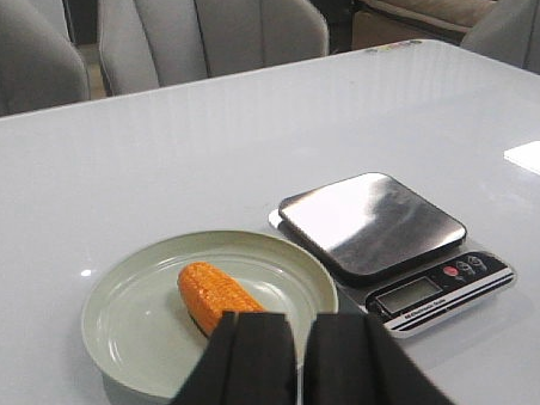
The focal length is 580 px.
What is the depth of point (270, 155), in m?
0.738
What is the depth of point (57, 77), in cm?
101.9
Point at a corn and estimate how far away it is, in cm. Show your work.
Pixel: (209, 290)
Endpoints: (194, 318), (234, 279)
Span in the image = √((234 - 194)² + (318 - 279)²) = 56 px
Physical span ≈ 4.2 cm
Distance from the camera = focal length × physical span / span in the image = 580 × 4.2 / 56 = 43.5 cm
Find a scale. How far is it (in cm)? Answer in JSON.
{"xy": [398, 255], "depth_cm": 50.1}
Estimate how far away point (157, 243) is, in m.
0.523
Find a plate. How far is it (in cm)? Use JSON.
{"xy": [142, 338], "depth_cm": 45.0}
